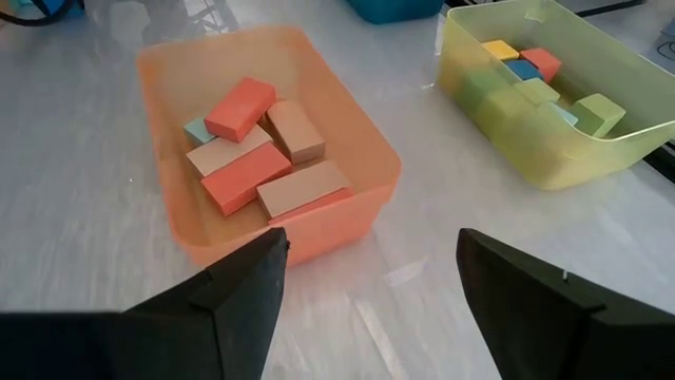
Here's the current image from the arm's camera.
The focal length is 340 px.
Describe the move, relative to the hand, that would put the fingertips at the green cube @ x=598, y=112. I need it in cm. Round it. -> 22cm to the right / 2cm up / 20cm forward
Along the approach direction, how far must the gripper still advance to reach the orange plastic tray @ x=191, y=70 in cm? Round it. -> About 19cm
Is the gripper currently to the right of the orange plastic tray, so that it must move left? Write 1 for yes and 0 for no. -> 1
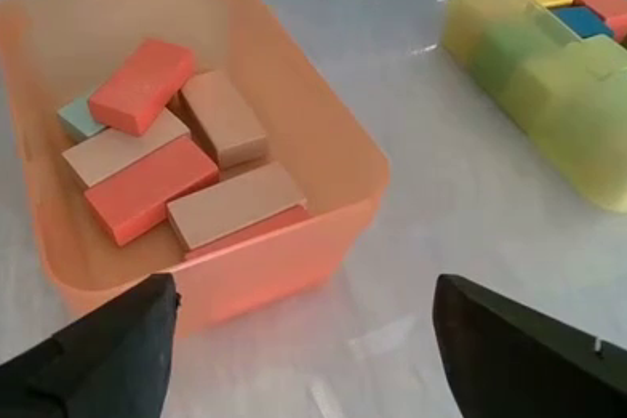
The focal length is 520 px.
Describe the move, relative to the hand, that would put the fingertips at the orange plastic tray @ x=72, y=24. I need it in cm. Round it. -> 11cm to the left / 5cm up / 19cm forward
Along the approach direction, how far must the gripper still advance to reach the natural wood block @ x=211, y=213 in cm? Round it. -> About 13cm
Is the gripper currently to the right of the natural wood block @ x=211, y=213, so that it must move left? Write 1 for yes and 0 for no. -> 1
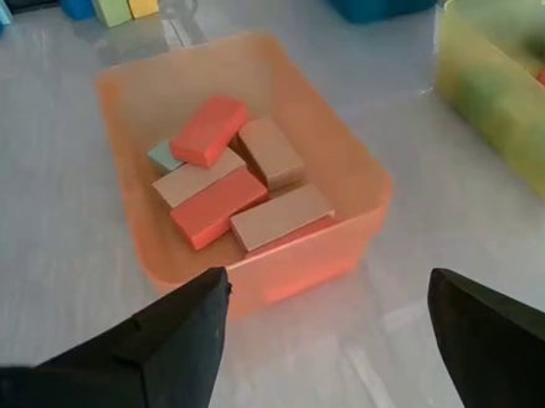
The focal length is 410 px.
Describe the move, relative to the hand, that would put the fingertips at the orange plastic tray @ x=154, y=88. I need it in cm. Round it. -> 11cm to the left / 4cm up / 21cm forward
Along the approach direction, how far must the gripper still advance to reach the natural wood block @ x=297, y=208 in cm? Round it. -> About 15cm
